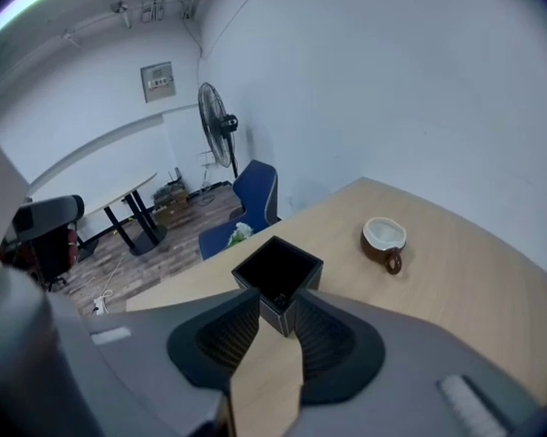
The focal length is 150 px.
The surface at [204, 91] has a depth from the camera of 39.8 inches.
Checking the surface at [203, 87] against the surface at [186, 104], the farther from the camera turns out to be the surface at [186, 104].
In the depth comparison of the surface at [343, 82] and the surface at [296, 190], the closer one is the surface at [343, 82].
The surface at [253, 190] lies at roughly 32.9 inches from the camera.
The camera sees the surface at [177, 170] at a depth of 88.4 inches.
